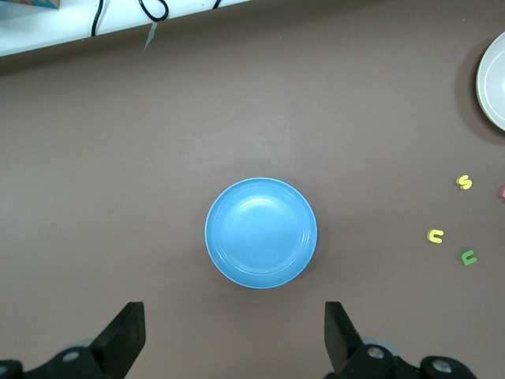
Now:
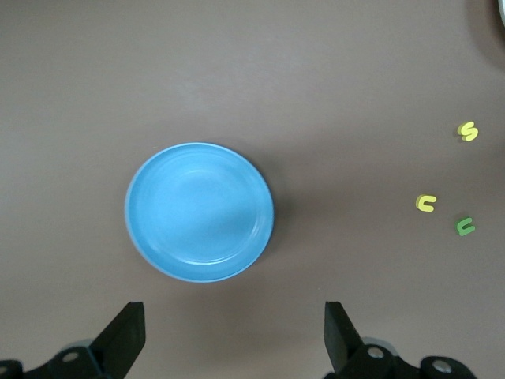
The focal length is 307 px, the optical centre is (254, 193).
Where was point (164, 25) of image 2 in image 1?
[247, 98]
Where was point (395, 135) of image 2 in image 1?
[409, 182]
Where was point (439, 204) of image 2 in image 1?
[446, 237]
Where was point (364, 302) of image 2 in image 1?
[387, 318]
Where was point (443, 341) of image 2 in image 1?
hidden
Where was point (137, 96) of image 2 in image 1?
[223, 143]
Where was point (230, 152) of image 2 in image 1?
[288, 186]
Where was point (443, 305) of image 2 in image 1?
[455, 327]
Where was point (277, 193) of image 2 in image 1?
[320, 222]
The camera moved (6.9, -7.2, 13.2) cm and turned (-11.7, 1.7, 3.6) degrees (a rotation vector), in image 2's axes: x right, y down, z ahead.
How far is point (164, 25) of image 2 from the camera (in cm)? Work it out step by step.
Match in image 1: (247, 98)
Lens distortion: small
Without the rotation = (247, 98) rotated by (11.7, -1.7, -3.6) degrees = (228, 24)
Disparity in x = 228 - 164 = 64 px
Pixels from centre = 228 - 254 = -26 px
Depth = (focal length * move right - pixels from centre * move ahead) / disparity = (307 * 6.9 - (-26) * 13.2) / 64 = (2118.3 - (-343.2)) / 64 = 2461.5 / 64 = 38.5 cm
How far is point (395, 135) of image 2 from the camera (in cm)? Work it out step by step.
Match in image 1: (409, 182)
Lens distortion: small
Without the rotation = (409, 182) rotated by (11.7, -1.7, -3.6) degrees = (399, 109)
Disparity in y = 109 - 135 = -26 px
Pixels from centre = 109 - 193 = -84 px
Depth = (focal length * move down - pixels from centre * move ahead) / disparity = (307 * (-7.2) - (-84) * 13.2) / (-26) = (-2210.4 - (-1108.8)) / (-26) = -1101.6 / (-26) = 42.4 cm
